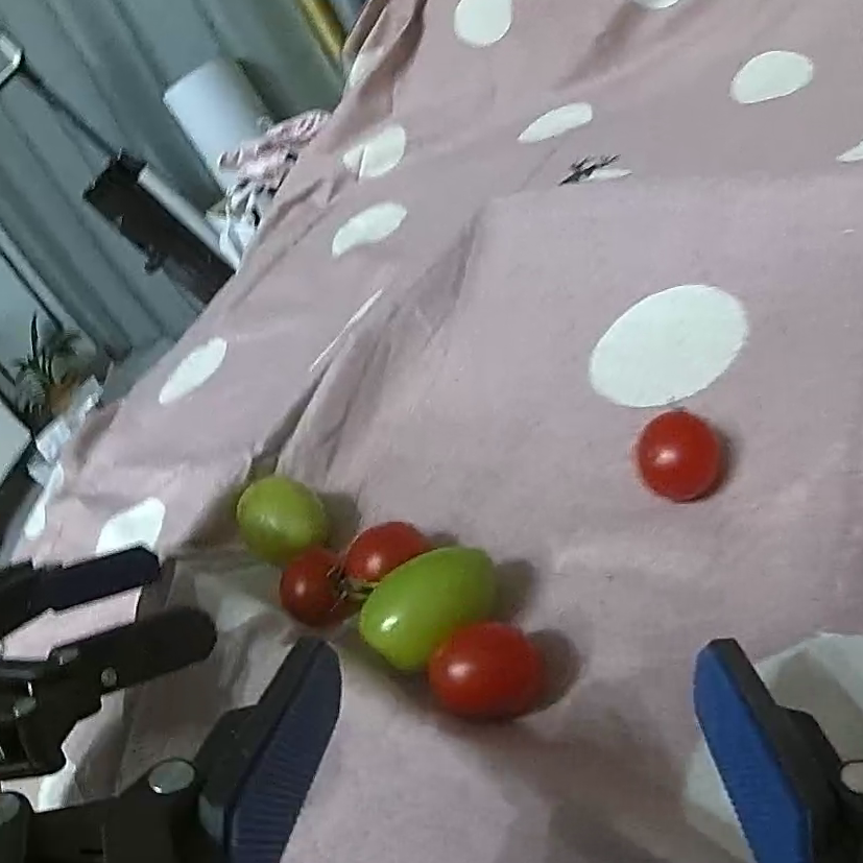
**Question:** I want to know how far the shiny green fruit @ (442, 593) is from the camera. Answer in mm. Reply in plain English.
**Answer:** The camera is separated from the shiny green fruit @ (442, 593) by 181mm.

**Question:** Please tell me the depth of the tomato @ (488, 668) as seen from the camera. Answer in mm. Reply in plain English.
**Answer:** The camera is separated from the tomato @ (488, 668) by 161mm.

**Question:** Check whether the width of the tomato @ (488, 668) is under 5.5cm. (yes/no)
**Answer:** yes

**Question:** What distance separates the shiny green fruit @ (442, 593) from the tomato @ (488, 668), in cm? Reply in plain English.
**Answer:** The segment joining the shiny green fruit @ (442, 593) and the tomato @ (488, 668) has a length of 3cm.

